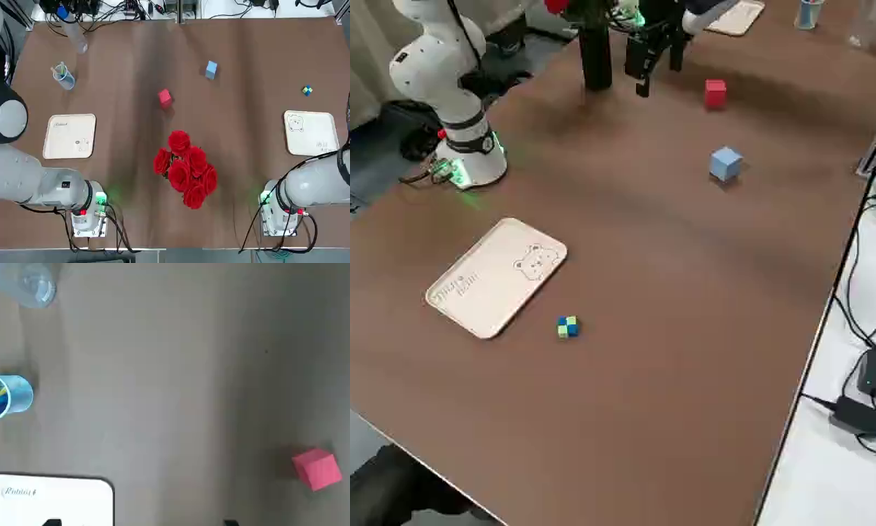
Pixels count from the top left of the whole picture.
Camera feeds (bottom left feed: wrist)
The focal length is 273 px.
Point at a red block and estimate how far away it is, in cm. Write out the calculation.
Location: (316, 468)
Opposite edges: (309, 449), (325, 487)
Apparent size = sqrt((325 - 309)^2 + (487 - 449)^2) = 41 px
Physical size: about 8.4 cm
Depth = focal length * physical size / apparent size = 273 * 8.4 / 41 = 55.9 cm
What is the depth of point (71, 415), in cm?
61.2
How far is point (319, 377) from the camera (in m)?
0.572
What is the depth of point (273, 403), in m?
0.587
